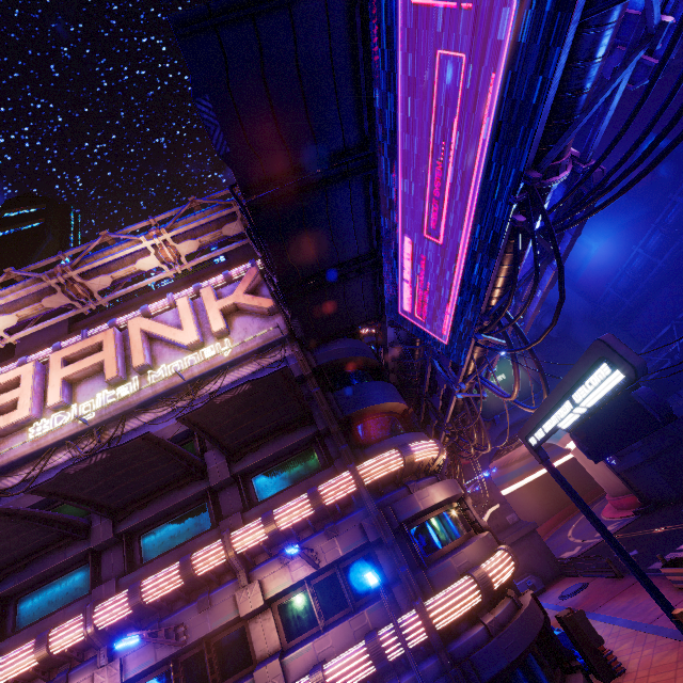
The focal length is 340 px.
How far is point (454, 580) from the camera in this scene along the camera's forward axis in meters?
11.6

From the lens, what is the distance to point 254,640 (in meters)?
11.6

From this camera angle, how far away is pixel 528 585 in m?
26.0

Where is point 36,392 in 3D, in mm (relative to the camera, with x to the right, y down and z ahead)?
(-14721, 2449, 16500)

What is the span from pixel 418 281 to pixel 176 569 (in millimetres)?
13442

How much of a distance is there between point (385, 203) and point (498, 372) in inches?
1264

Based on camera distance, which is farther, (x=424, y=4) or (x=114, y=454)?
(x=114, y=454)

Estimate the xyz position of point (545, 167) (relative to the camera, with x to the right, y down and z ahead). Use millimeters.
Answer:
(4322, -3690, 7223)

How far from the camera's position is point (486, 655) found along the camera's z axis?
1038 centimetres

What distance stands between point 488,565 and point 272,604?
770 centimetres

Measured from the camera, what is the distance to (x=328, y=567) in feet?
40.5

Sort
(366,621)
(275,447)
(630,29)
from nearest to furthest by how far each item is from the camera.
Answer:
(630,29), (366,621), (275,447)

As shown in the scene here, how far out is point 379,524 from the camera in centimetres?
1239

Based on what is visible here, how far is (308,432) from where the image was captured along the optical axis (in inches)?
591

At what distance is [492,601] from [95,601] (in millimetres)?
13759

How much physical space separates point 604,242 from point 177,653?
45209 millimetres

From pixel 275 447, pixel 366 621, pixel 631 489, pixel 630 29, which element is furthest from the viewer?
pixel 631 489

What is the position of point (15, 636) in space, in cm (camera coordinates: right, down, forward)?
(-1175, 1063, 1230)

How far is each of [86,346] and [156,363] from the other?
153 inches

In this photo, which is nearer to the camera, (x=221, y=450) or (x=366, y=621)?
(x=366, y=621)

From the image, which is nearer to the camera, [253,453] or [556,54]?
[556,54]

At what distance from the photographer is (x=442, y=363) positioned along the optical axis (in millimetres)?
16531

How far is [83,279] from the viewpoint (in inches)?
729
